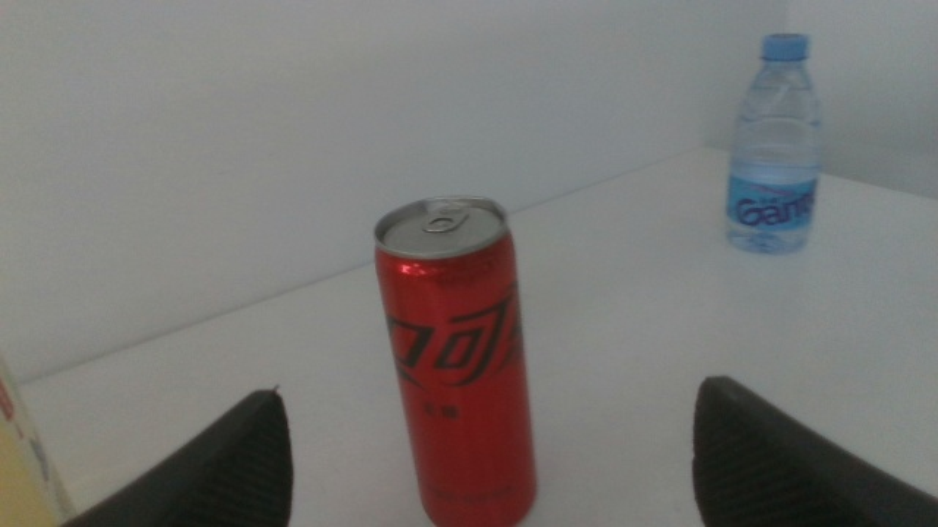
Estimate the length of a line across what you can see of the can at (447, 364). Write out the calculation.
Physical size ≈ 5.2 cm
Opposite edges: (395, 369), (524, 357)
Apparent size = √((524 − 395)² + (369 − 357)²) = 130 px
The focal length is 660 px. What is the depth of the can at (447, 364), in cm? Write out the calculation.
Depth = focal length × physical size / apparent size = 660 × 5.2 / 130 = 26.4 cm
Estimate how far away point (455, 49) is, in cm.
56.9
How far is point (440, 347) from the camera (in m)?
0.249
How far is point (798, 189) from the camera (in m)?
0.502
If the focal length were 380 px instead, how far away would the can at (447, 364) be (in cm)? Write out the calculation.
Depth = focal length × physical size / apparent size = 380 × 5.2 / 130 = 15.2 cm
